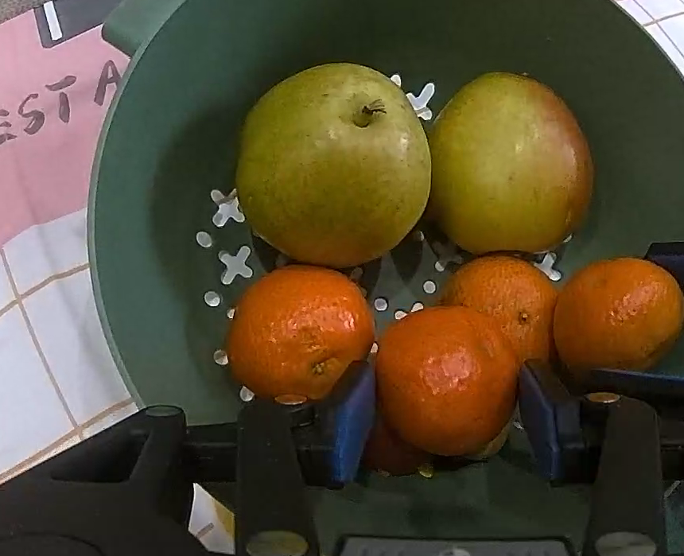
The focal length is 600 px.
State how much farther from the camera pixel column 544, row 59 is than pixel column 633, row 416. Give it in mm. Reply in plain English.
111 millimeters behind.
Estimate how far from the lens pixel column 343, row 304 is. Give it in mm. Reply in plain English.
I'd estimate 173 millimeters.
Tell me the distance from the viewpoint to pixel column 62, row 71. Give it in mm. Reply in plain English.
The depth is 216 millimeters.
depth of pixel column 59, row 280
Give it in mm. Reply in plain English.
The depth is 190 millimeters.
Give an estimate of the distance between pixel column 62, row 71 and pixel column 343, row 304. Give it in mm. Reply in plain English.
approx 154 millimeters
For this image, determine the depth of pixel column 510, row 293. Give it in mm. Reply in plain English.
Somewhere near 183 millimeters.
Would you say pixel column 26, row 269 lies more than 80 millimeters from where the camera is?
yep
